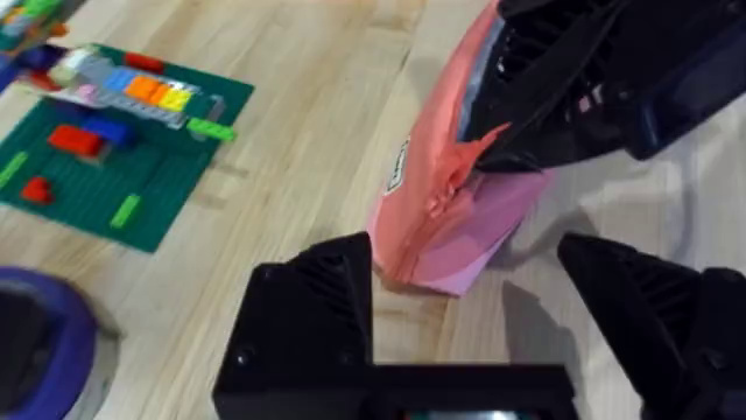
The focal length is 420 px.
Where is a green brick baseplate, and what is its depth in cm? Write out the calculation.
Position in the image: (128, 208)
Endpoints: (114, 228), (137, 194)
Apparent size = √((137 - 114)² + (228 - 194)²) = 41 px
Physical size ≈ 2.7 cm
Distance from the camera = focal length · physical size / apparent size = 420 · 2.7 / 41 = 27.7 cm
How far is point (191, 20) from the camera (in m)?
0.403
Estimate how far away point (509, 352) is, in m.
0.266
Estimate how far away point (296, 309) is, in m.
0.143
